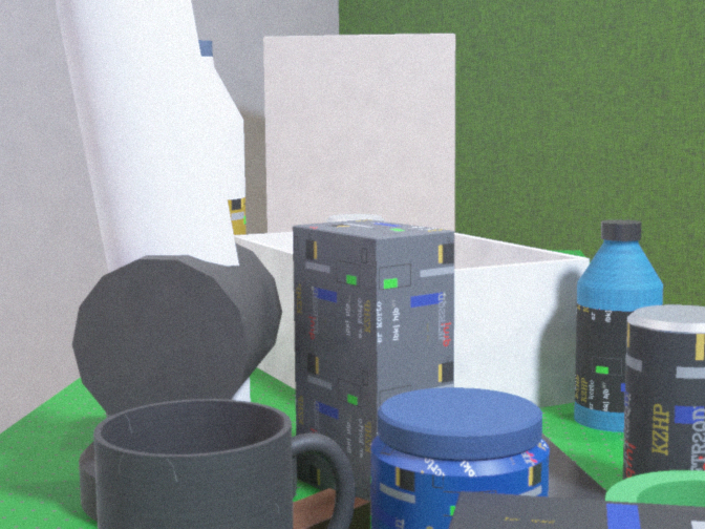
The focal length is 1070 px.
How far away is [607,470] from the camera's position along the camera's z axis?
0.727 meters

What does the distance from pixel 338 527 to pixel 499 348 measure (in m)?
0.348

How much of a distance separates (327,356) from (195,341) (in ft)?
0.320

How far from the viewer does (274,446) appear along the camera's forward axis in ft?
1.563

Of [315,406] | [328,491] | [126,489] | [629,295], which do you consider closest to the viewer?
[126,489]

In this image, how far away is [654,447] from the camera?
2.046ft

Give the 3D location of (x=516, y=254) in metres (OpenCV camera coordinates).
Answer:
(0.148, -0.009, 0.965)

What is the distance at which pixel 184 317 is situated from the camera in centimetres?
60.8

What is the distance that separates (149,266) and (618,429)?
0.397m

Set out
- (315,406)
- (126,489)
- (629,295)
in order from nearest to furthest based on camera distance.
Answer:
(126,489), (315,406), (629,295)

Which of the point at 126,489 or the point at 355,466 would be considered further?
the point at 355,466

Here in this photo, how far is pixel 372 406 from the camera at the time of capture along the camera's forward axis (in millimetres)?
638

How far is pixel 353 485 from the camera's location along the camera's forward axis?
535 millimetres

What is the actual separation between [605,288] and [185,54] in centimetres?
36.4

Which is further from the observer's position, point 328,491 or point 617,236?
point 617,236

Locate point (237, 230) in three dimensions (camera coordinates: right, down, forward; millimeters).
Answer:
(-115, -34, 1078)

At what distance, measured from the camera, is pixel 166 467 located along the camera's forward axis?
0.455 metres

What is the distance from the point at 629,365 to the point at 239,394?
0.235m

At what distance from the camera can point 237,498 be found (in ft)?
1.521

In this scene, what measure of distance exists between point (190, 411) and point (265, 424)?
0.041m

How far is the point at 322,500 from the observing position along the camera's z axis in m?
0.616

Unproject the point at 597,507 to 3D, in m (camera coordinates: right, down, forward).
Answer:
(0.106, 0.105, 0.464)
